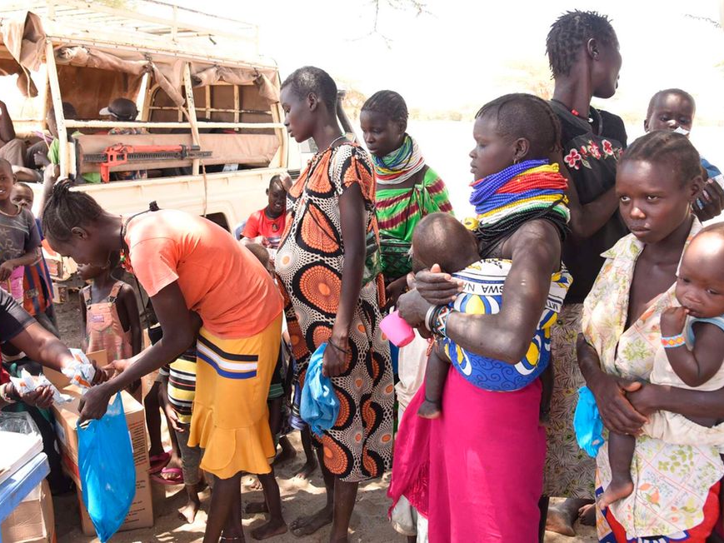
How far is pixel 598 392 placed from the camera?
1.75 metres

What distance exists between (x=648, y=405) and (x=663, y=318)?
0.78 ft

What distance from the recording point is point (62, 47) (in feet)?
17.1

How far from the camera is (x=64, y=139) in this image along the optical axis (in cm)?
504

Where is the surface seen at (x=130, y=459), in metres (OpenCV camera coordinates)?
(-0.98, 0.80, 2.64)

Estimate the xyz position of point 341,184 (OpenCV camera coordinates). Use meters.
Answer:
(-0.08, -0.33, 2.39)

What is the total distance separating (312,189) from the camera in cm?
246

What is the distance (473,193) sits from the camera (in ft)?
5.98

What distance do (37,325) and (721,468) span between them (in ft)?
8.79

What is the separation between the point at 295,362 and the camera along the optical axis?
8.87ft

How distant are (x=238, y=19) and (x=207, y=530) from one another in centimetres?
665

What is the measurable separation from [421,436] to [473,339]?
611mm

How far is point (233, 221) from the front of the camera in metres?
6.87

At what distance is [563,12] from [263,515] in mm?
2558

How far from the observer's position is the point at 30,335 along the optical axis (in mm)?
2767

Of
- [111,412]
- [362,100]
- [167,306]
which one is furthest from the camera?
[362,100]

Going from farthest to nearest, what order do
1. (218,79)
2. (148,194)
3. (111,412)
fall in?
(218,79) > (148,194) > (111,412)

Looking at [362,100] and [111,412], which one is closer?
[111,412]

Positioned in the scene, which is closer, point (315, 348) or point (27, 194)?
point (315, 348)

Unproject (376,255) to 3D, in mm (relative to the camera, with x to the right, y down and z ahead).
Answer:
(59, -69, 2669)

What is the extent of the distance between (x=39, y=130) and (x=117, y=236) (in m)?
4.71

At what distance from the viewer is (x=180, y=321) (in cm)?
224

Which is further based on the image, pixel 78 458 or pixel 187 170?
pixel 187 170
